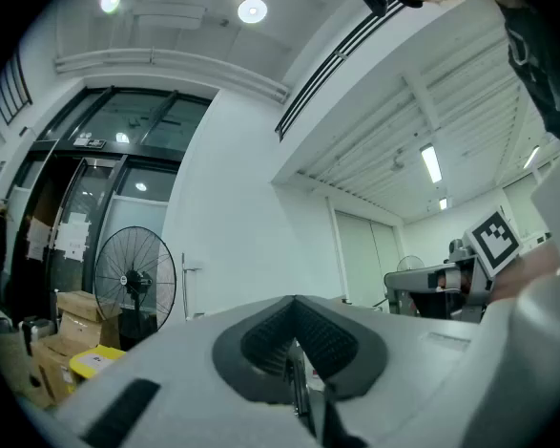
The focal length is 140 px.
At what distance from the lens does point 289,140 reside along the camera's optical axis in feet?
5.286

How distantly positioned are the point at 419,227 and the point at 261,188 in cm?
547.4

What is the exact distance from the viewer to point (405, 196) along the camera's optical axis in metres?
2.813

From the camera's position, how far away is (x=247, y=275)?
1.415 metres

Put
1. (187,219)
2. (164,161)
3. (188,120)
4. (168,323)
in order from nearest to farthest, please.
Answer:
(168,323) → (187,219) → (164,161) → (188,120)

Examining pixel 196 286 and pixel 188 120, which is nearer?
pixel 196 286

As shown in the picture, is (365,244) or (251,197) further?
(365,244)

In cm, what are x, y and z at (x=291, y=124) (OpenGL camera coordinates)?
(16.2, 156.2, -201.1)

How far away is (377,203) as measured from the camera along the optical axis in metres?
3.225

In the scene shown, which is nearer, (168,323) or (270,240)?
(168,323)

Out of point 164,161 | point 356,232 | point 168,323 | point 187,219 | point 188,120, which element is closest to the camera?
point 168,323

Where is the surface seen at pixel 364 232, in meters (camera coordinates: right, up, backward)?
(2.051, -0.201, -3.150)

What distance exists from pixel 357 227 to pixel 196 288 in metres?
3.196

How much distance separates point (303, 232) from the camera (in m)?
1.974

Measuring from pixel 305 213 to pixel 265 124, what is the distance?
1.840 m

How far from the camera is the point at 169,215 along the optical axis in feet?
4.002

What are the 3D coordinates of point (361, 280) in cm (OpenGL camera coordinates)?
(161.8, -113.1, -251.7)

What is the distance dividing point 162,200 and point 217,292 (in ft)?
4.253

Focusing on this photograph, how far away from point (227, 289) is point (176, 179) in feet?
4.170

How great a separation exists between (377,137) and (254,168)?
1696mm

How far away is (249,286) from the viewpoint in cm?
138.3

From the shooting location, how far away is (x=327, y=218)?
2339 millimetres

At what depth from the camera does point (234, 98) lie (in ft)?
7.373
